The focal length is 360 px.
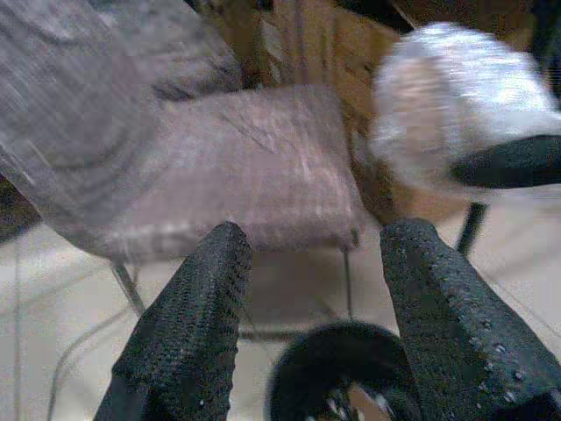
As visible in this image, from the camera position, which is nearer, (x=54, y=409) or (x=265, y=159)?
(x=265, y=159)

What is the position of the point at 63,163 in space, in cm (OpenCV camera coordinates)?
(-31.1, -6.5, 49.7)

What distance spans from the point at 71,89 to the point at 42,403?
0.699 meters

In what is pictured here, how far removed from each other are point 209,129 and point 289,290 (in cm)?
44.2

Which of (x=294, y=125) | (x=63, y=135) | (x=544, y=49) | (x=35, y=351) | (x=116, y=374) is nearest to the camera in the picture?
(x=116, y=374)

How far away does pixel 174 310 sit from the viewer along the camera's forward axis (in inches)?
2.66

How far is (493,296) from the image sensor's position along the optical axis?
0.069 metres

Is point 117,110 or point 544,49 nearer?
point 544,49

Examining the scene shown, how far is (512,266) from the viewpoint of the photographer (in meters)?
0.859

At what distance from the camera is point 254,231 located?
50.4 cm

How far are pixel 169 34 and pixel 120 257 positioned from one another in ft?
2.410

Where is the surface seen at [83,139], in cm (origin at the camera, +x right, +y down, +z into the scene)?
(-30.8, -10.7, 54.3)

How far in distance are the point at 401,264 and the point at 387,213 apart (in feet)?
2.846

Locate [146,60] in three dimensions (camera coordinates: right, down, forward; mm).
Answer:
(-358, -385, 920)

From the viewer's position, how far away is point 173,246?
1.729ft

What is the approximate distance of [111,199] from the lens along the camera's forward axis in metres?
0.567

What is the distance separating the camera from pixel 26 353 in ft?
2.852

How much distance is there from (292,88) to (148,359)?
0.727 metres

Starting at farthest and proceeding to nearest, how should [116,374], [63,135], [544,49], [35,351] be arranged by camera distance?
1. [35,351]
2. [63,135]
3. [544,49]
4. [116,374]

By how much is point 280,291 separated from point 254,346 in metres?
0.145

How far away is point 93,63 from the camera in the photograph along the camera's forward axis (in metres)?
0.595

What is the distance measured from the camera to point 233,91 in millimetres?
891
